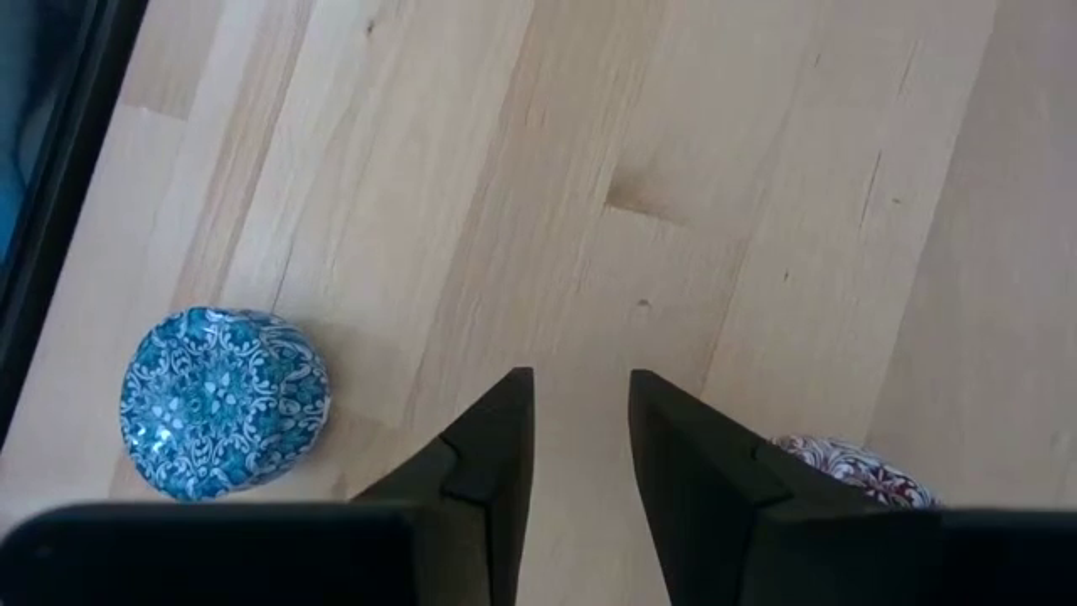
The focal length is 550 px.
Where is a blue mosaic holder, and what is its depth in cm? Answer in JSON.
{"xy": [226, 404], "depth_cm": 16.4}
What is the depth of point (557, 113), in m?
0.182
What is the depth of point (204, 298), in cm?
21.0
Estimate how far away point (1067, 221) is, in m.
0.143
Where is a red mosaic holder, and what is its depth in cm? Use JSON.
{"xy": [850, 463], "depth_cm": 12.1}
